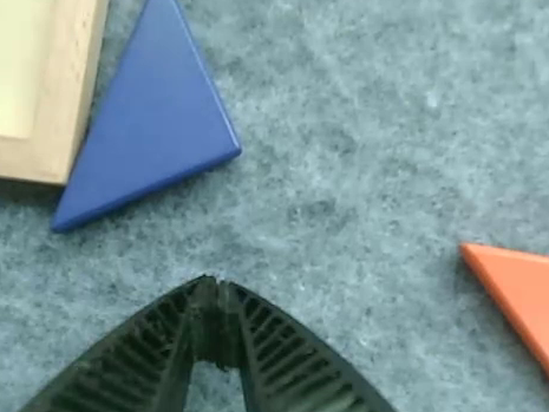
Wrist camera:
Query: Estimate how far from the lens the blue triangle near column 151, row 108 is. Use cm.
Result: 12.2cm
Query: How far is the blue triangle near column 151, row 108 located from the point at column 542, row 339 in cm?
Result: 10.3cm
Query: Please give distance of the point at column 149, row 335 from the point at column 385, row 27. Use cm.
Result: 9.4cm
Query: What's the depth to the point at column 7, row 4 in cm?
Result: 12.9cm
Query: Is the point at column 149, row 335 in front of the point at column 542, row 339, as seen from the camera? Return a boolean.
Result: true
